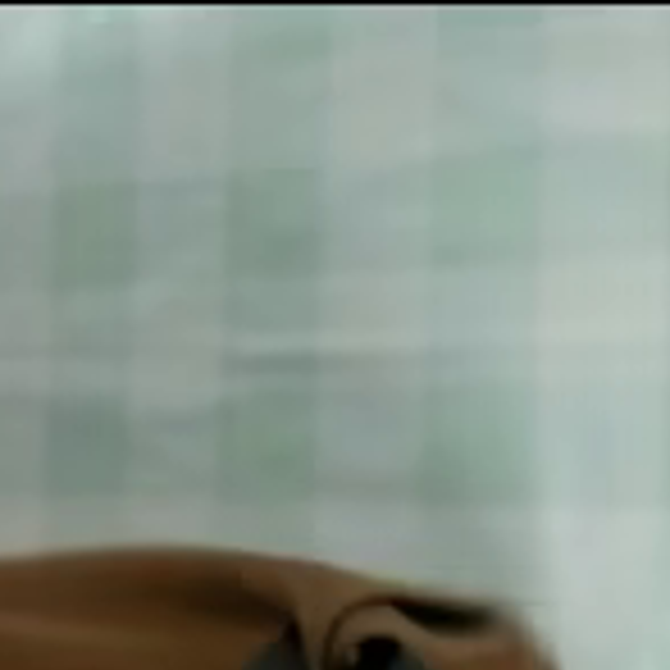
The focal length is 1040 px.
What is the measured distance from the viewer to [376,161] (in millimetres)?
379

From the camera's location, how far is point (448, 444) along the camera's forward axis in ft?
1.162

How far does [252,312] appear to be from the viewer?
0.386m

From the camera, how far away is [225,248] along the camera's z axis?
394mm

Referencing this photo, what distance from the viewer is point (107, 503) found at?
395 millimetres

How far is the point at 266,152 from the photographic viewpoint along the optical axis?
0.394 metres

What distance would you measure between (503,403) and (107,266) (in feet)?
0.542

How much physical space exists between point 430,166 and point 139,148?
11.8 cm

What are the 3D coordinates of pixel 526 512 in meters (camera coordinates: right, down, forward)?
(0.063, 0.058, 0.341)

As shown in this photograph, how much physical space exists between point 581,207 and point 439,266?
50mm

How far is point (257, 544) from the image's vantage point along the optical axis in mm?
371

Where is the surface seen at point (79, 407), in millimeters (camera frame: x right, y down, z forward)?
(-100, 28, 406)

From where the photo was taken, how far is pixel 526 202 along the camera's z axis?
1.175 feet

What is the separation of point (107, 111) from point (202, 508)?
16.2 centimetres

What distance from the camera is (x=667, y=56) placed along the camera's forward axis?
346 millimetres

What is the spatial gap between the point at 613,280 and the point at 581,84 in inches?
2.58

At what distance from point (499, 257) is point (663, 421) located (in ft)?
0.253

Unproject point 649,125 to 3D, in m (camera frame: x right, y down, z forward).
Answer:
(0.100, -0.067, 0.345)
